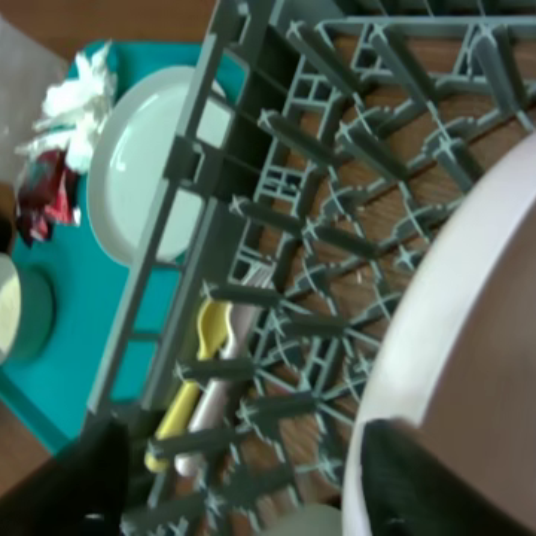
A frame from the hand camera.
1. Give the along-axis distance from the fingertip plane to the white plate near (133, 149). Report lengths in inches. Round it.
about 16 inches
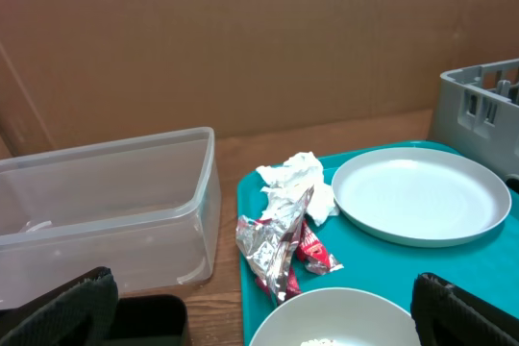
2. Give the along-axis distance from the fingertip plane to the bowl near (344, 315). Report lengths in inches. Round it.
about 3 inches
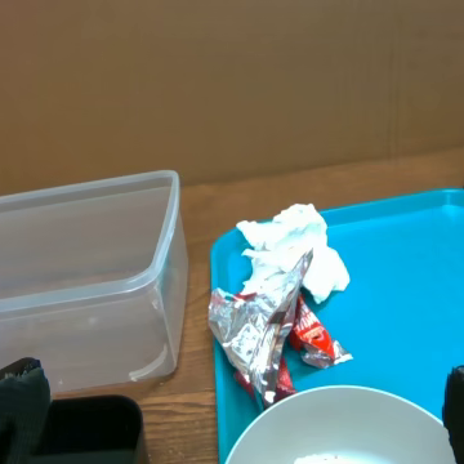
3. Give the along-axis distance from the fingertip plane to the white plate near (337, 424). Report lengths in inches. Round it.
about 3 inches
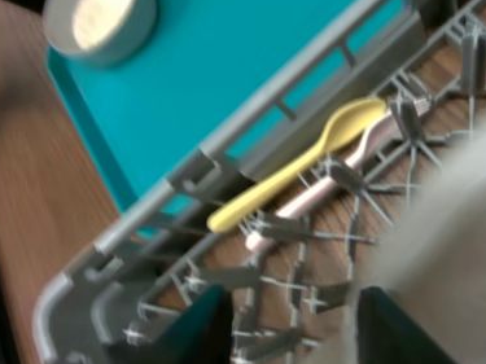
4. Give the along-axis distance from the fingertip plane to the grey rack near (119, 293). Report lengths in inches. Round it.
about 7 inches
